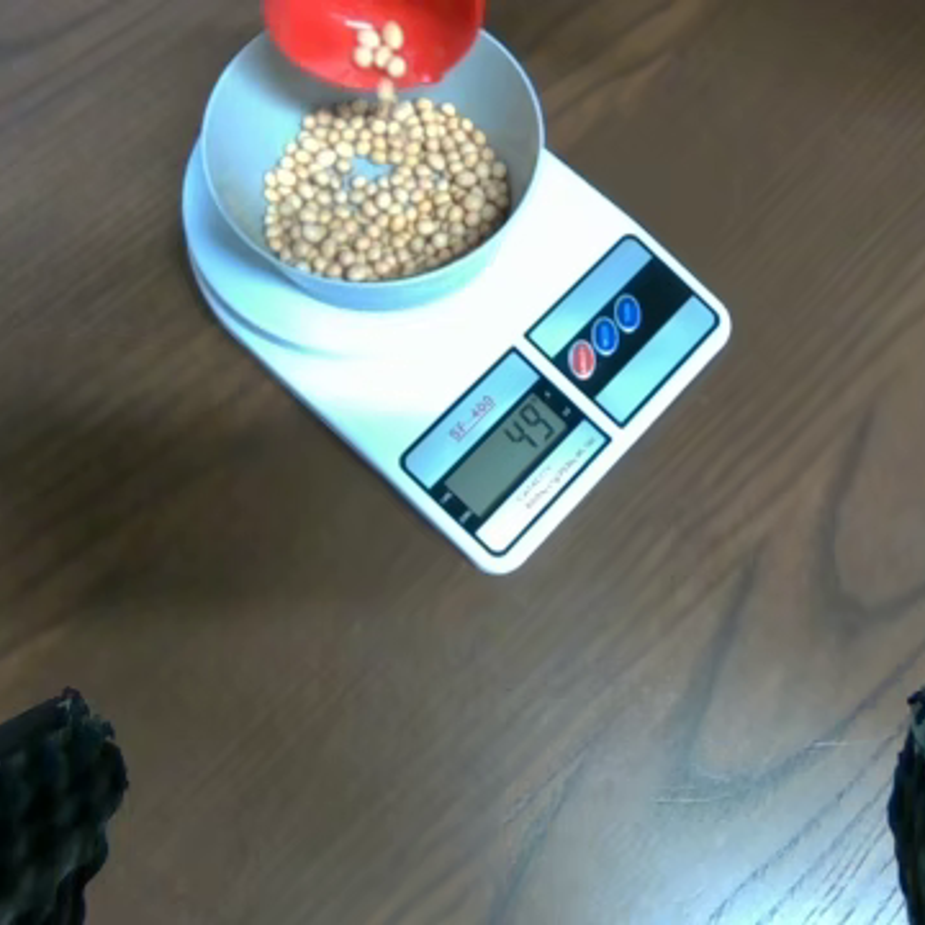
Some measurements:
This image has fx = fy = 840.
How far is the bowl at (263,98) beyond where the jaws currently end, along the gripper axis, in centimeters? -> 27.4 cm.
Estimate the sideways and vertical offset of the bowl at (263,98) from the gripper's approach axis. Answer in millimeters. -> Left by 95 mm and up by 57 mm.
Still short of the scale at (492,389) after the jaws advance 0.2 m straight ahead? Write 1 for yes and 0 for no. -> 1
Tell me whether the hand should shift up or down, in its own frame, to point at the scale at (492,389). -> Down.
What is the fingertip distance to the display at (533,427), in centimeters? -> 24.6 cm.
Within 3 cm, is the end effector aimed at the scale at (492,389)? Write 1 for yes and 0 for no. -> 0
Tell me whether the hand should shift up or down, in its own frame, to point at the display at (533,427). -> Down.
